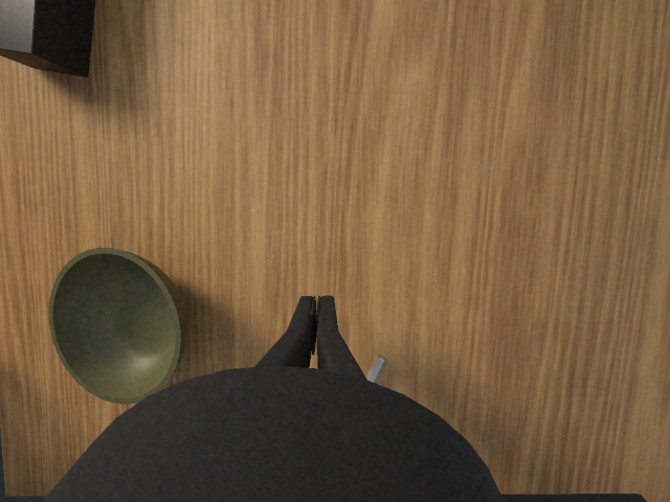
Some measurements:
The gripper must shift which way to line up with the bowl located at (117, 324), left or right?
left

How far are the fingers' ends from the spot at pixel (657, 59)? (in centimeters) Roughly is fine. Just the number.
17

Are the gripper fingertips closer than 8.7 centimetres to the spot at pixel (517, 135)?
no

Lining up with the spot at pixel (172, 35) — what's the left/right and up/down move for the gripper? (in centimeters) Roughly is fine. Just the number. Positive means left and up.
[8, 13]

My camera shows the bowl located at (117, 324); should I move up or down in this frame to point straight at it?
down

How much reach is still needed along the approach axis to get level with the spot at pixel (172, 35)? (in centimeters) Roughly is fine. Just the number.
6

